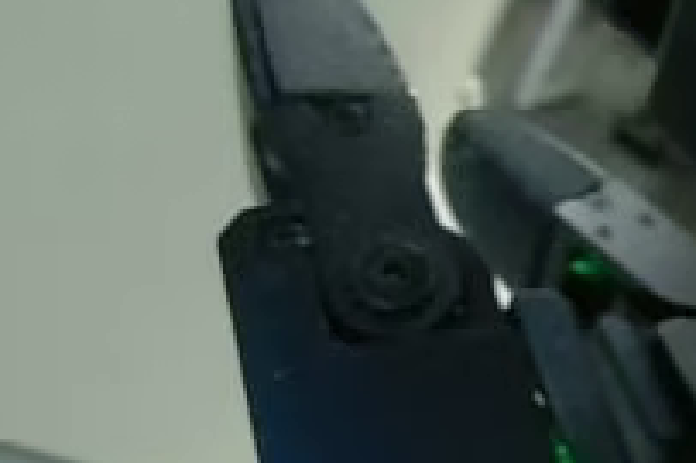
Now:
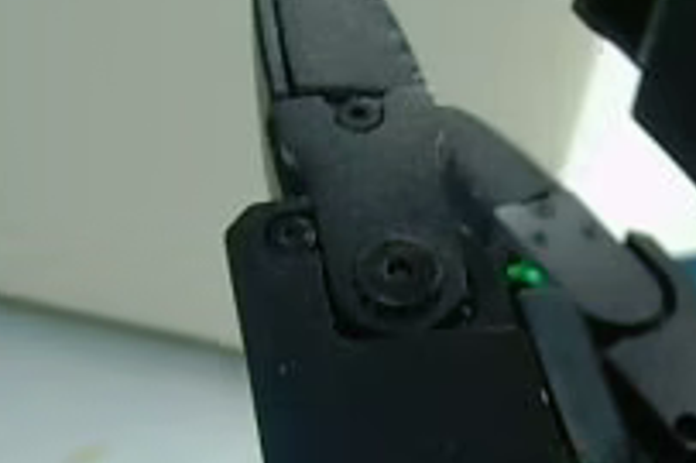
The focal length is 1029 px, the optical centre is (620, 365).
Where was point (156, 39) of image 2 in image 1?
out of view
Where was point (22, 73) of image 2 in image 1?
out of view
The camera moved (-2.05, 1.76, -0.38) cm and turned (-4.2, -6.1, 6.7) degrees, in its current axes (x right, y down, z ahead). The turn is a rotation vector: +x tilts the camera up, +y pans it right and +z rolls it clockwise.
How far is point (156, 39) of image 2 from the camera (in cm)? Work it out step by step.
Same point in image 1: out of view, so can't triangulate
Estimated depth ~ 21.5 cm
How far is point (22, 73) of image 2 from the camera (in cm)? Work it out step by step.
Same point in image 1: out of view, so can't triangulate
Estimated depth ~ 21.7 cm
